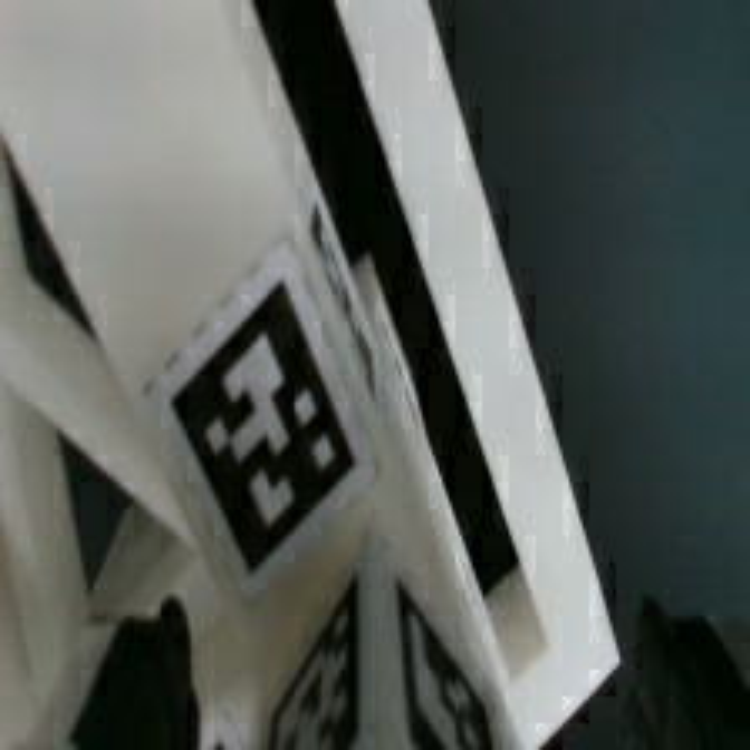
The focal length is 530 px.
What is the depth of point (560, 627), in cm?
17.9
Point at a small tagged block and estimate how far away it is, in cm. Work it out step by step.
Location: (256, 410)
Endpoints: (177, 461), (342, 387)
Size in the image = sqrt((342 - 177)^2 + (461 - 387)^2) = 181 px
Physical size ≈ 2.7 cm
Distance from the camera = focal length * physical size / size in the image = 530 * 2.7 / 181 = 7.9 cm
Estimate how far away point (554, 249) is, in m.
0.182
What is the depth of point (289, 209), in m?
0.080
